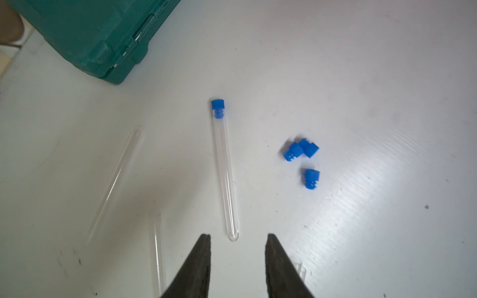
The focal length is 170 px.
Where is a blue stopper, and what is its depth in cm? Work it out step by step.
Pixel: (217, 102)
Endpoints: (217, 99), (219, 118)
Span in the image = sqrt((219 - 217)^2 + (118 - 99)^2) = 19 px
Actual span ≈ 2.3 cm
Depth = focal length * actual span / span in the image = 170 * 2.3 / 19 = 20.6 cm
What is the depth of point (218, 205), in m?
0.208
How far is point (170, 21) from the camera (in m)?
0.234
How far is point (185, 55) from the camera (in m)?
0.228
